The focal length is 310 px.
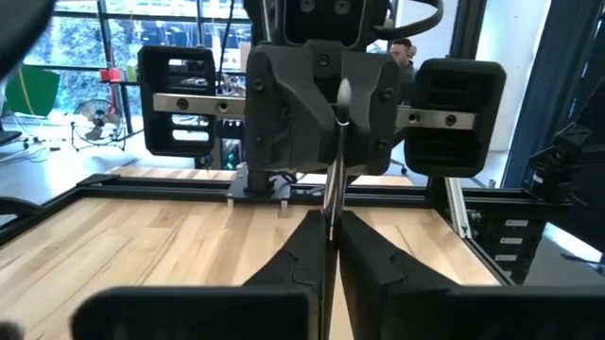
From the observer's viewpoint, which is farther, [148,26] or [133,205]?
[148,26]

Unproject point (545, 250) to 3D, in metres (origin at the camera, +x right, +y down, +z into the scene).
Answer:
(1.628, 0.525, 2.043)

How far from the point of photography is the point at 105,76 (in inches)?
138.19

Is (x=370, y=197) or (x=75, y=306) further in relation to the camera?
(x=370, y=197)

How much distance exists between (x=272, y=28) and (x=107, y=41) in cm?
485.9

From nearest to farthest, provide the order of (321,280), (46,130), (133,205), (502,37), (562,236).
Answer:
(321,280)
(133,205)
(562,236)
(502,37)
(46,130)

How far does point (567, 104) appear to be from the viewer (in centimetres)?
214.5

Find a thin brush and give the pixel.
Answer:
(333,179)

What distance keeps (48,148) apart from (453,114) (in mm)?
4489

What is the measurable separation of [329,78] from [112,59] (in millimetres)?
4856

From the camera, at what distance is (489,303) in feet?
0.116

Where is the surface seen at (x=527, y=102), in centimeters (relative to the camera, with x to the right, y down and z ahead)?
(185.3, -58.5, 251.3)

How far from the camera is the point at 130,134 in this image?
3.616 m

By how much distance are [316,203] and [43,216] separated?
1.604 feet

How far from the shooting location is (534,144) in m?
2.425

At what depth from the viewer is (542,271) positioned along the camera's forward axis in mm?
1830

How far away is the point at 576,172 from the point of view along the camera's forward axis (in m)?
0.589

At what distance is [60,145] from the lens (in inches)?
138.03
